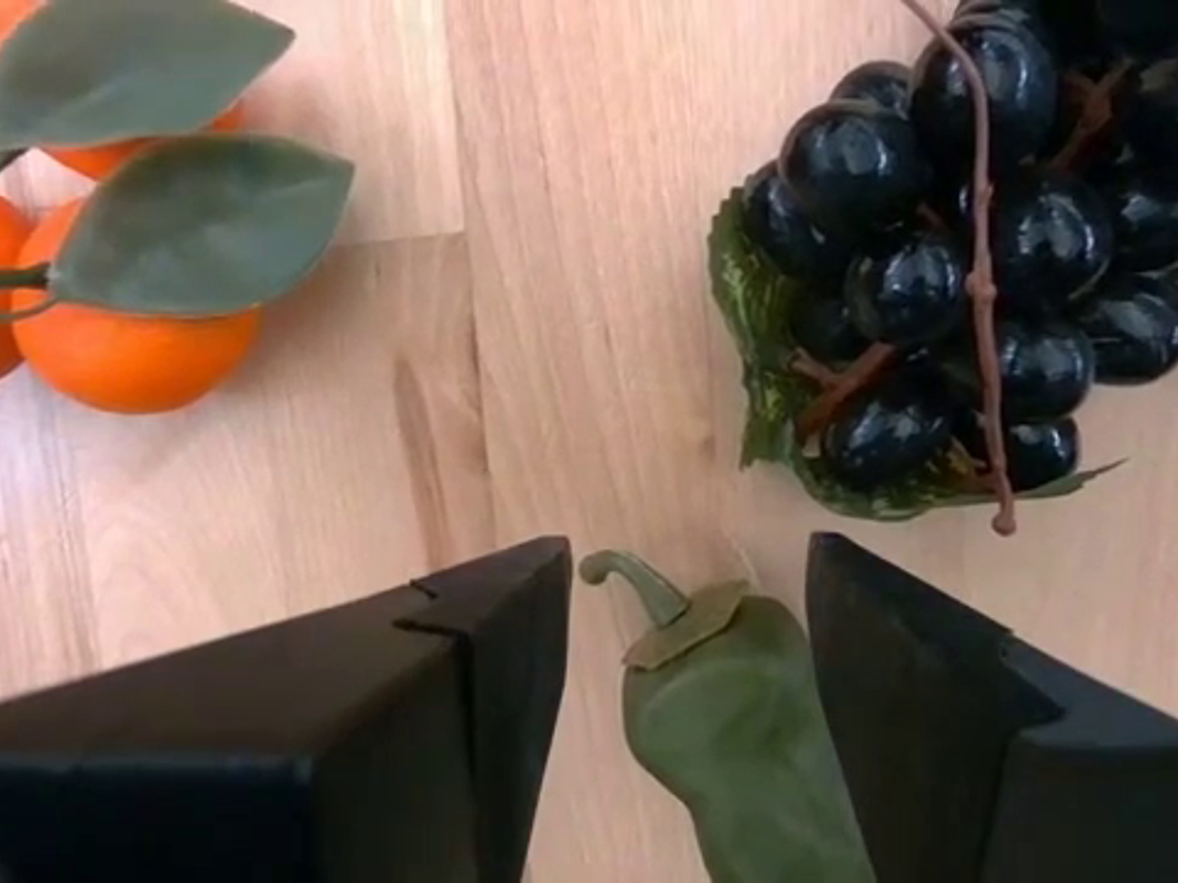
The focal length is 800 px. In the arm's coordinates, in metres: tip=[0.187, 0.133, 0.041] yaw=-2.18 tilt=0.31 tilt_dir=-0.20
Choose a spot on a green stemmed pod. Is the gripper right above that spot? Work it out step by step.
Green stemmed pod: at (742, 734)
Where the gripper would land: (692, 515)
Offset right in the image ≈ 0.009 m
Offset up in the image ≈ -0.033 m
Image right, in the arm's axes = (cos(yaw), sin(yaw)) = (cos(-2.18), sin(-2.18)) = (-0.572, -0.820)
Image up, in the arm's axes = (-sin(yaw), cos(yaw)) = (0.820, -0.572)
Move = offset right × image right + offset up × image up = 0.009 × (-0.572, -0.820) + (-0.033) × (0.820, -0.572) = (-0.032, 0.011) m
Goal = tip + move = (0.187, 0.133) + (-0.032, 0.011) = (0.155, 0.144) m
Distance to move = √((-0.032)² + 0.011²) = 0.034 m
Lined up (within 0.02 m)? 0.034 ≥ 0.02, so no
